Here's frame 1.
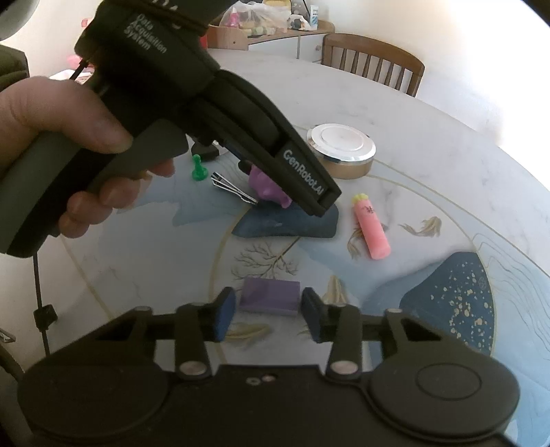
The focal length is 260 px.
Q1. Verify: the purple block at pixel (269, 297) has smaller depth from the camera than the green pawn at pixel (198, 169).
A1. yes

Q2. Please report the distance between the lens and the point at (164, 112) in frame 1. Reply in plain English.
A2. The z-distance from the camera to the point at (164, 112) in frame 1 is 9.7 cm.

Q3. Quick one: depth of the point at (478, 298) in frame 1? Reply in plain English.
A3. The camera sees the point at (478, 298) in frame 1 at a depth of 16.5 cm.

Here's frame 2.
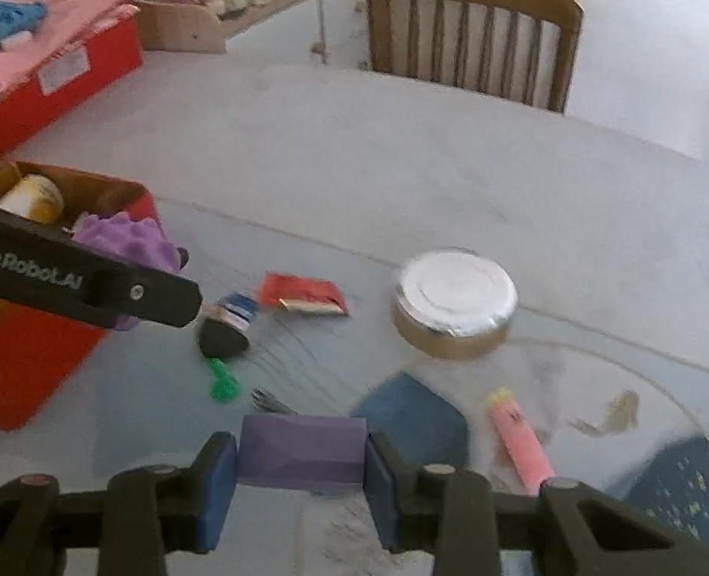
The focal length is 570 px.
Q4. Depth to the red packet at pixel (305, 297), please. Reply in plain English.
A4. Along the camera's viewing axis, the red packet at pixel (305, 297) is 35.4 cm out.

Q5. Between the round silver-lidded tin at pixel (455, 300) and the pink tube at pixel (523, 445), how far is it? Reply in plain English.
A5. Straight-line distance, the pink tube at pixel (523, 445) to the round silver-lidded tin at pixel (455, 300): 10.0 cm.

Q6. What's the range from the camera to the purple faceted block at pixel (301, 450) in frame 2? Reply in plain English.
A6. By my estimate, the purple faceted block at pixel (301, 450) in frame 2 is 14.3 cm from the camera.

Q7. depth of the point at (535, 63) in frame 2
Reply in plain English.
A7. The estimated depth of the point at (535, 63) in frame 2 from the camera is 106.7 cm.

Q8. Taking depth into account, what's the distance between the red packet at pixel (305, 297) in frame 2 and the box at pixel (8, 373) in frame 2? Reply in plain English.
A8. The estimated distance from the box at pixel (8, 373) in frame 2 to the red packet at pixel (305, 297) in frame 2 is 18.8 cm.

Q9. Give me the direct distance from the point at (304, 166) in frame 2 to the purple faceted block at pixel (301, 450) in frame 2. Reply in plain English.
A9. A string stretched from the point at (304, 166) in frame 2 to the purple faceted block at pixel (301, 450) in frame 2 would measure 38.9 cm.

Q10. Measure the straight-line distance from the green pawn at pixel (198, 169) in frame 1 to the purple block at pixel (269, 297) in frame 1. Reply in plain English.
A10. The direct distance between the green pawn at pixel (198, 169) in frame 1 and the purple block at pixel (269, 297) in frame 1 works out to 15.2 cm.

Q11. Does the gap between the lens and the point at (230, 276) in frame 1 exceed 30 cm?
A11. no

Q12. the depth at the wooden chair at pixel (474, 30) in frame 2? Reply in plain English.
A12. Looking through the camera, the wooden chair at pixel (474, 30) in frame 2 is about 110.7 cm away.

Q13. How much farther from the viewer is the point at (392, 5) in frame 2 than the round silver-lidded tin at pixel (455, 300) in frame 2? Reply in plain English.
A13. The additional distance from the camera to the point at (392, 5) in frame 2, beyond the round silver-lidded tin at pixel (455, 300) in frame 2, is 78.3 cm.

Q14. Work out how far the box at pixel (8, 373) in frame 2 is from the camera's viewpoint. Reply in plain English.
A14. The distance from the camera to the box at pixel (8, 373) in frame 2 is 28.0 cm.

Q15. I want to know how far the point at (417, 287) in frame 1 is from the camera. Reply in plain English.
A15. The point at (417, 287) in frame 1 is at a depth of 17.5 cm.

